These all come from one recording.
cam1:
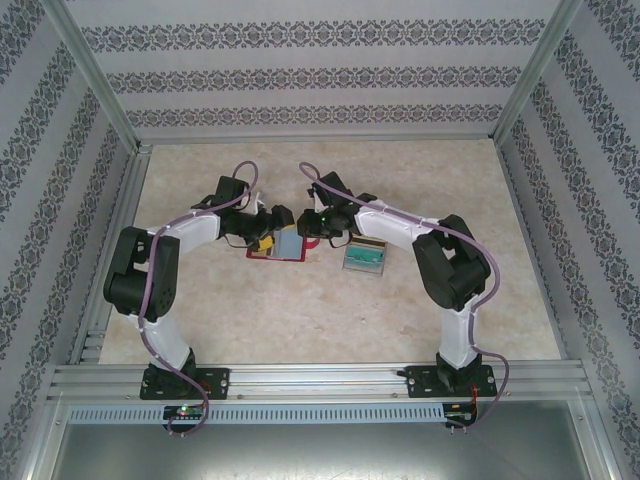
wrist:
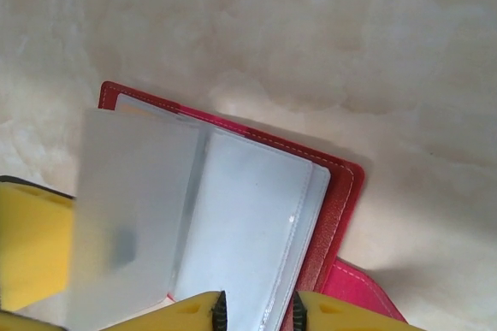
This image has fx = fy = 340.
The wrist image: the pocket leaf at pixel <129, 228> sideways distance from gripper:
Left: 5.8 centimeters.
